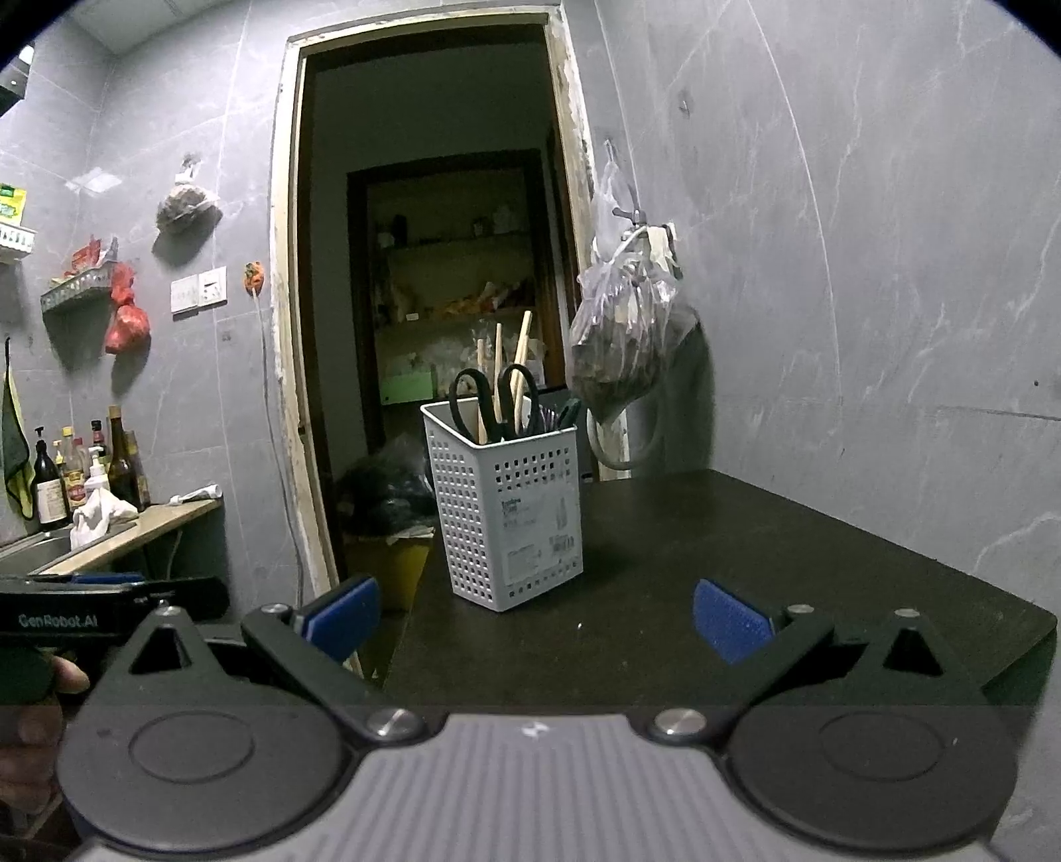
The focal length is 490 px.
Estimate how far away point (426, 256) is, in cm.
221.3
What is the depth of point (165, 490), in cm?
99.6
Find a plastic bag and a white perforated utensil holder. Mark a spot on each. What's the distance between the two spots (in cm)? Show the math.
Plastic bag: at (186, 201), depth ≈ 82.5 cm
White perforated utensil holder: at (510, 516), depth ≈ 39.5 cm
Difference across the image ≈ 105.3 cm
Depth difference = 82.5 − 39.5 = 43.0 cm
Distance = √(difference across the image² + depth difference²) = √(105.3² + 43.0²) = 113.7 cm
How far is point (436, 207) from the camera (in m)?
2.192
